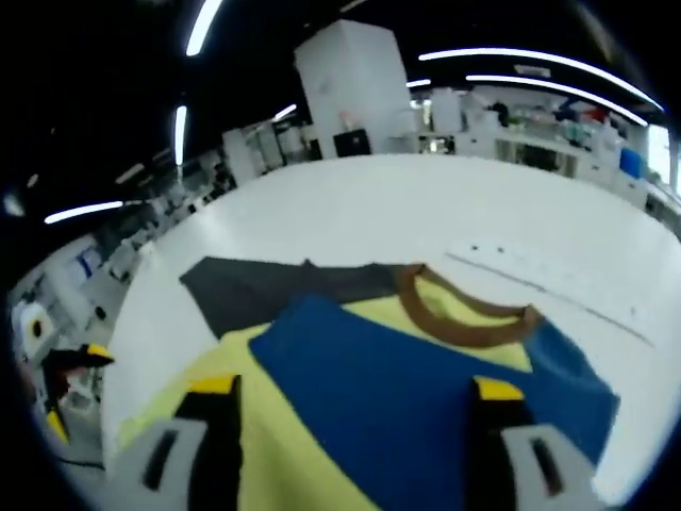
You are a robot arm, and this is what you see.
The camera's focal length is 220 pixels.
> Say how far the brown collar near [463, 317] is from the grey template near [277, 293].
Just about 210 millimetres.
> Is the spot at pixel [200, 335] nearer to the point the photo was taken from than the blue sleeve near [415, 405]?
No.
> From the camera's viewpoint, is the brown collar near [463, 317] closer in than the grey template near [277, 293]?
Yes.
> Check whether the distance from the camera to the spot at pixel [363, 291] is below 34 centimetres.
Yes.
